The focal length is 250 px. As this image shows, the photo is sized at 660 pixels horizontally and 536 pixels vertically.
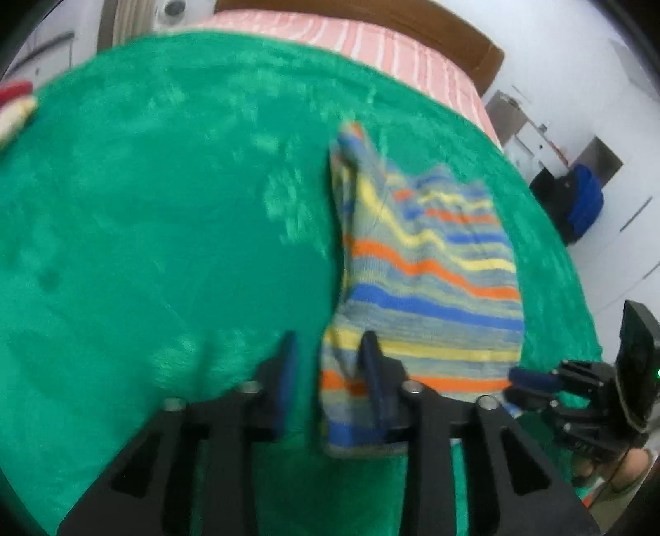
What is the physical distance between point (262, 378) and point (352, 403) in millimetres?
45

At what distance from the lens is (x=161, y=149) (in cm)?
15.1

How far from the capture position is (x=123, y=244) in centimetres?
10.9

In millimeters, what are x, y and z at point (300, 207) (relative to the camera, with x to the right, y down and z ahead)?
(-19, -45, 169)

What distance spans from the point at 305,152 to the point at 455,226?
0.14 meters

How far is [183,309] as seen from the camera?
0.11 meters

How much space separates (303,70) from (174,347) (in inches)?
19.48

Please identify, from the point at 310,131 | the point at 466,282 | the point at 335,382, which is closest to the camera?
the point at 335,382

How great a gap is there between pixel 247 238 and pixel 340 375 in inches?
3.57

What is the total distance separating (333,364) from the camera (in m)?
0.12

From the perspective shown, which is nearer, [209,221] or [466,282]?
[209,221]

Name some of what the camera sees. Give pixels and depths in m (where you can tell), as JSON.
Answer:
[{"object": "garment", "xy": [429, 264], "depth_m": 0.152}, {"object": "pink striped bedsheet", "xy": [371, 45]}, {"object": "dark blue bag", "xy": [578, 202]}]

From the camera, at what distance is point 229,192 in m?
0.15

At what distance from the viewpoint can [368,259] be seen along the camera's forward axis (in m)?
0.14

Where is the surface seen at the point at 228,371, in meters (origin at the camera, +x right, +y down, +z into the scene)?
(-0.045, 0.044, 0.102)

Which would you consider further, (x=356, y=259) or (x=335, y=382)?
(x=356, y=259)

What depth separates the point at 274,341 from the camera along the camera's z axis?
0.12 m

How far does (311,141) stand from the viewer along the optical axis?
0.22m
